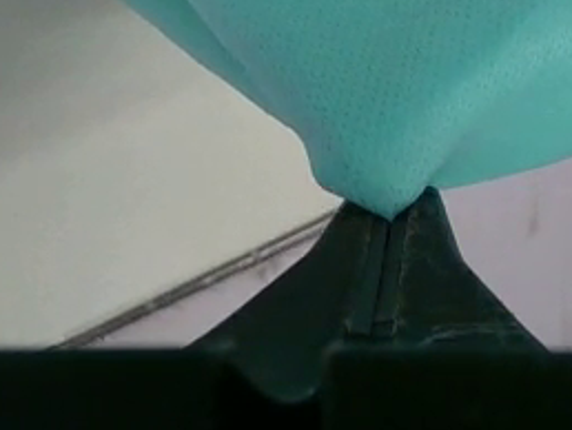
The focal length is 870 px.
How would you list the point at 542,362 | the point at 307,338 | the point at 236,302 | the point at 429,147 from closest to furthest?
the point at 542,362, the point at 307,338, the point at 429,147, the point at 236,302

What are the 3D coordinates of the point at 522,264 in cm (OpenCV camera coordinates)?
(15.1, 3.2, 55.0)

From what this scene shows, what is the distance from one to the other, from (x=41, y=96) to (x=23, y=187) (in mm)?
41

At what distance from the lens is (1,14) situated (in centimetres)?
30.6

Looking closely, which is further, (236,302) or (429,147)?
(236,302)

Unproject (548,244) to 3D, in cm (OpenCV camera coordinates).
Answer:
(16.9, 2.0, 54.9)

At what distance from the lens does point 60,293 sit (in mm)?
398

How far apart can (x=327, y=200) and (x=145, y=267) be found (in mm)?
90

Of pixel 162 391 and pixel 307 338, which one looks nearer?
pixel 162 391

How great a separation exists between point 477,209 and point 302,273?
40.1 cm

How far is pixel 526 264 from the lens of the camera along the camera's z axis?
1.815 feet

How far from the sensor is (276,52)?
5.75 inches

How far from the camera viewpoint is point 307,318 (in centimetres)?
9.0

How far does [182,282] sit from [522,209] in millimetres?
208

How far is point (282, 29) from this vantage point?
0.485ft

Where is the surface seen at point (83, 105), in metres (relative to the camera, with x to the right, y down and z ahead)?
(-0.075, -0.042, 0.342)

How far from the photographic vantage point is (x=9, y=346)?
0.405 metres

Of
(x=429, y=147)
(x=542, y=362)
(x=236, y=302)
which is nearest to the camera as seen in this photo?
(x=542, y=362)

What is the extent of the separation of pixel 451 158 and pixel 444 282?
47 millimetres

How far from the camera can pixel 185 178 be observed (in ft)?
1.265

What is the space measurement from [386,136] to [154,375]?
98 mm

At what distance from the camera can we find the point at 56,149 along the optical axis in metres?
0.350
